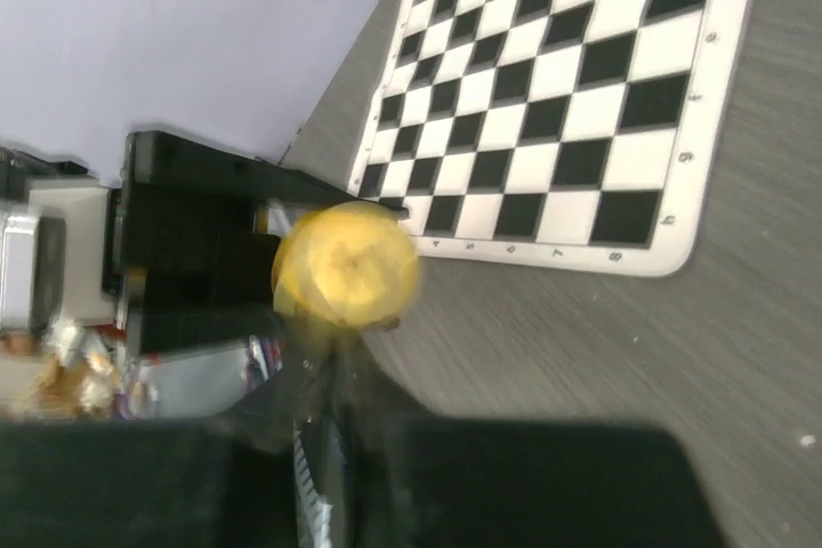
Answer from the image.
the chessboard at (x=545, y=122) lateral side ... Right
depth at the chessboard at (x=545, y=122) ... 356 mm
